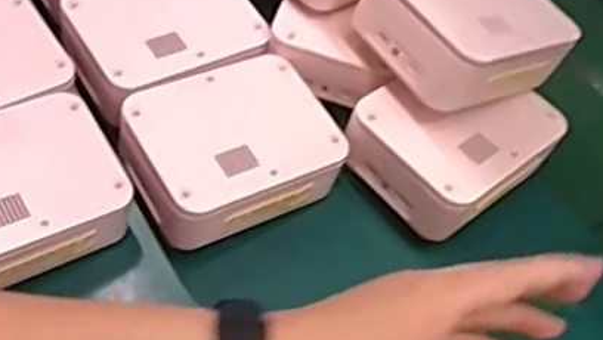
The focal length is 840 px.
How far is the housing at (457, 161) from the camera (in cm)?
56.3
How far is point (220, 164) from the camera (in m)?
0.53
